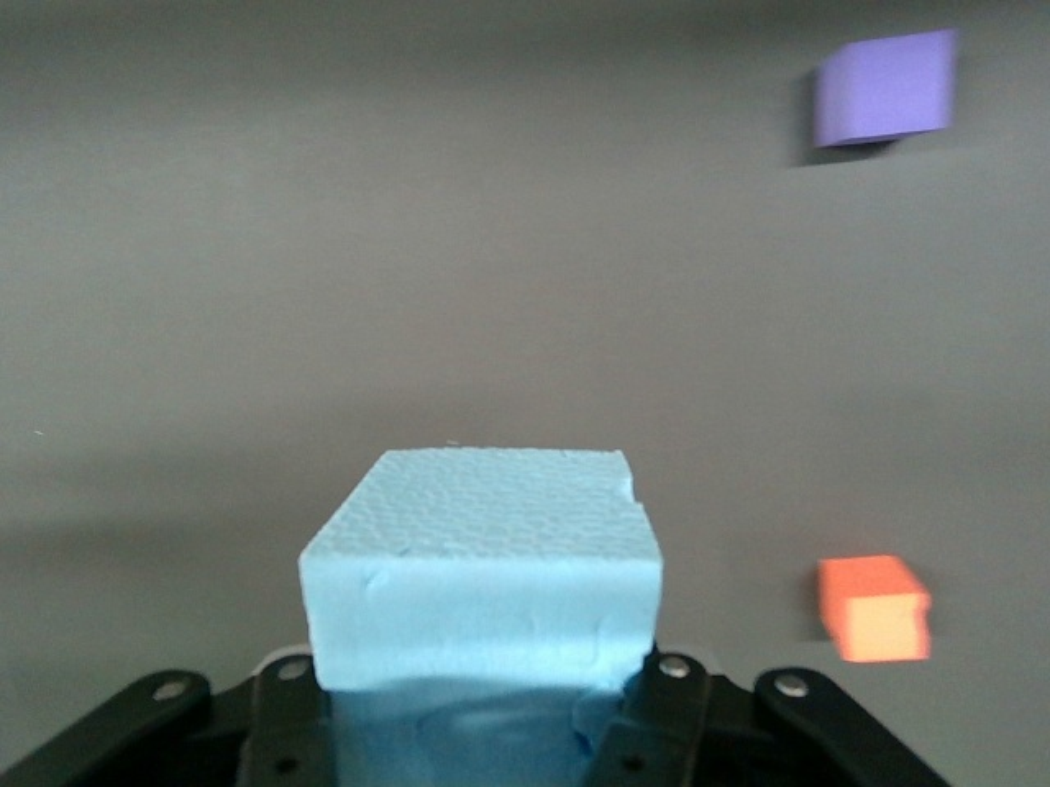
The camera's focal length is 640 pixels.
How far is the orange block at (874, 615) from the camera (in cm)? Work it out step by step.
True span ≈ 8.5 cm
Endpoints: (871, 557), (878, 661)
Apparent span = √((878 − 871)² + (661 − 557)²) = 104 px
Depth = focal length × true span ÷ apparent span = 640 × 8.5 ÷ 104 = 52.3 cm
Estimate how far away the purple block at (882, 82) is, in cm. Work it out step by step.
True span ≈ 6.4 cm
Endpoints: (877, 40), (891, 140)
Apparent span = √((891 − 877)² + (140 − 40)²) = 101 px
Depth = focal length × true span ÷ apparent span = 640 × 6.4 ÷ 101 = 40.6 cm
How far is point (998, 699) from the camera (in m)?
0.584
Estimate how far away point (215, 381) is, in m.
0.586
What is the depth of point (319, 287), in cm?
55.2
